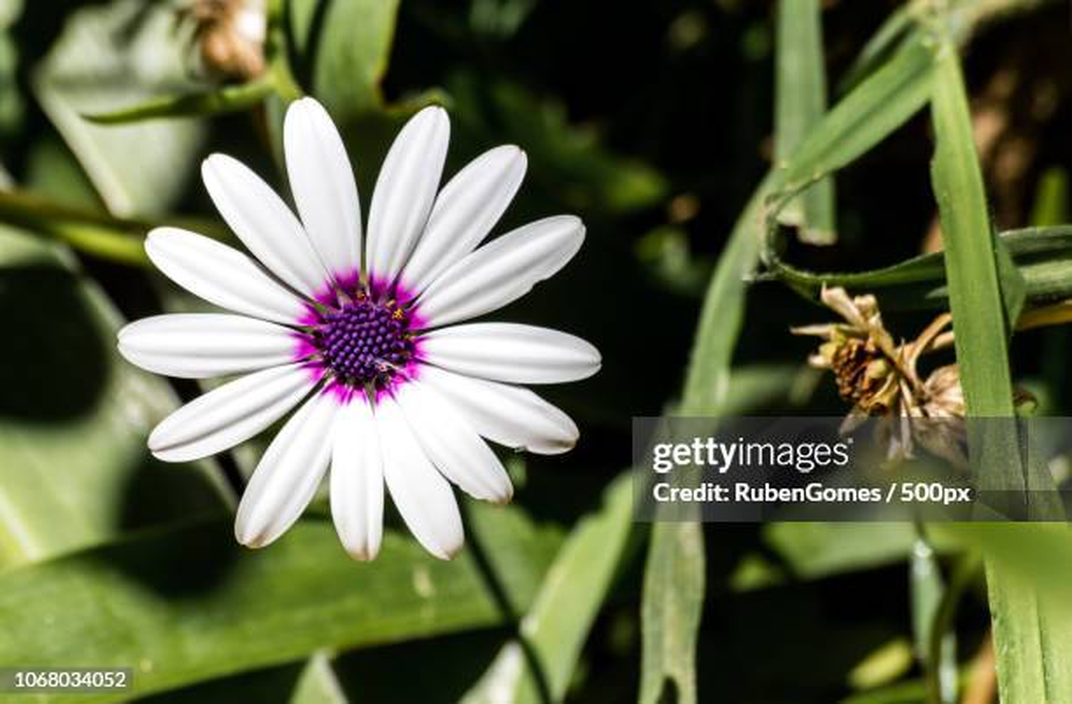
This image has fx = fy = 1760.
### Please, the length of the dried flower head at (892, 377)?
2.9 centimetres

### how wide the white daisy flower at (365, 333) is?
5.9 centimetres

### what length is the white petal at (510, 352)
2.2 centimetres

